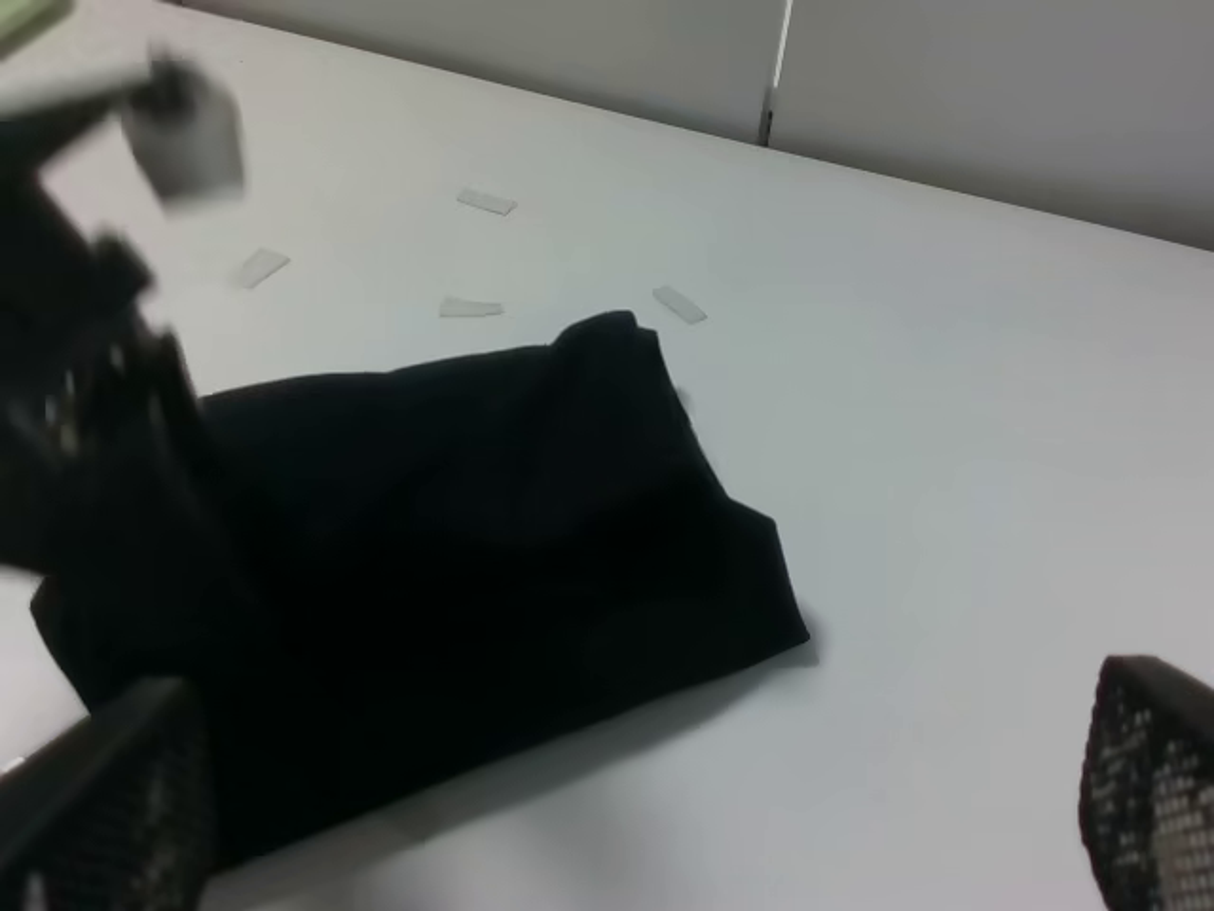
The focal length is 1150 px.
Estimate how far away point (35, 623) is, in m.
0.42
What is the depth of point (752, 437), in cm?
51.9
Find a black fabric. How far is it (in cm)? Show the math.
Location: (444, 564)
Edge pixels: (76, 687), (696, 448)
Size in the image = √((696 - 76)² + (687 - 448)²) = 664 px
Real size ≈ 24.9 cm
Distance = focal length × real size / size in the image = 1150 × 24.9 / 664 = 43.1 cm
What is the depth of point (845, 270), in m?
0.61
